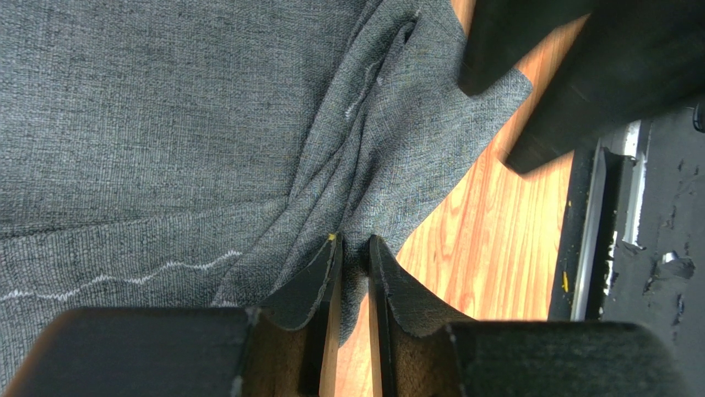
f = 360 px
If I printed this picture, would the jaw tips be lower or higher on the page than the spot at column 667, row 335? higher
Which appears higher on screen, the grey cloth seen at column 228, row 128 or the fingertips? the grey cloth seen at column 228, row 128
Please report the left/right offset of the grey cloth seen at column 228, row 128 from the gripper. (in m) 0.056 m to the left
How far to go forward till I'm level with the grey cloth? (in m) approximately 0.042 m
